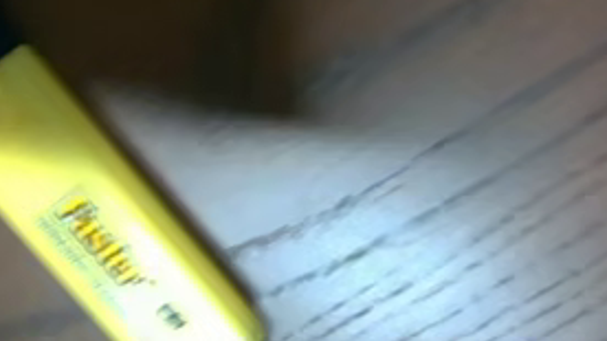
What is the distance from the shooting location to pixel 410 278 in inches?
6.19

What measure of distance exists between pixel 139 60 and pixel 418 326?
0.082 m

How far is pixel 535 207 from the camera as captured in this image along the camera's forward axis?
155 mm

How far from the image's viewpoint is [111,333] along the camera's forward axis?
153 millimetres

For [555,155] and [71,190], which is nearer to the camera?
[71,190]

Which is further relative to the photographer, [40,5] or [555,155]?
[555,155]

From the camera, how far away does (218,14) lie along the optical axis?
13.4cm

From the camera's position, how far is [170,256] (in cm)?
13.8

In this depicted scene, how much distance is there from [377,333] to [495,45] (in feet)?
0.211

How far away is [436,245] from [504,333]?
0.086 ft

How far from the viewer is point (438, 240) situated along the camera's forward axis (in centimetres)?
15.5

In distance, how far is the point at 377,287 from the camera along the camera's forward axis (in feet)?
0.515

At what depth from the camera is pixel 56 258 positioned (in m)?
0.135

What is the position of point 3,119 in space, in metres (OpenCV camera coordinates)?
(-0.055, -0.009, 0.124)

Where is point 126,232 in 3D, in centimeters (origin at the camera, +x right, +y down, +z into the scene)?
(-3.4, 1.2, 13.5)

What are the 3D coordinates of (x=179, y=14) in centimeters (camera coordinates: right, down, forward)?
(-2.4, -3.0, 13.3)

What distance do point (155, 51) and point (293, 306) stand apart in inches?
2.44

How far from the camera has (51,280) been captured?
14.7 centimetres
